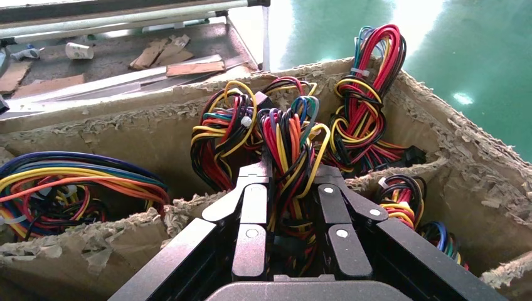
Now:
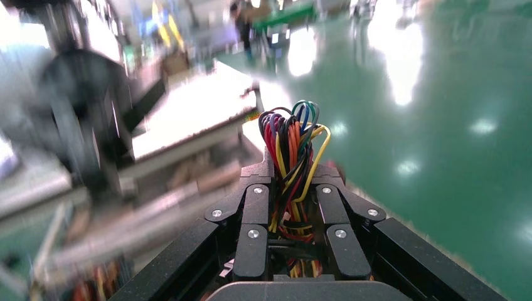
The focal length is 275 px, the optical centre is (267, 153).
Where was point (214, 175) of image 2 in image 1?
[188, 67]
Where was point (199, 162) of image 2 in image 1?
[174, 46]
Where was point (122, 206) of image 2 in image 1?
[71, 74]
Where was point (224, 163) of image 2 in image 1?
[203, 56]
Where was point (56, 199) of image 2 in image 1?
out of view
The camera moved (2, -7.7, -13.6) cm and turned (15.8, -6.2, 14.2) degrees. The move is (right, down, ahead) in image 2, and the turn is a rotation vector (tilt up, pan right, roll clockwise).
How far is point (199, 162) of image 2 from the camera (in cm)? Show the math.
In image 1: (174, 46)
Lens distortion: small
Corrected for the turn = (174, 46) rotated by (-15.8, 6.2, -14.2) degrees = (198, 148)
Disparity in y = 148 - 162 = -14 px
Pixels from centre = 148 - 153 = -5 px
Depth = (focal length · move down - pixels from centre · move ahead) / disparity = (275 · (-7.7) - (-5) · (-13.6)) / (-14) = (-2117.5 - 68) / (-14) = -2185.5 / (-14) = 156.1 cm
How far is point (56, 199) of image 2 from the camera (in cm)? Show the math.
In image 1: out of view, so can't triangulate
Depth by eye ≈ 90.0 cm
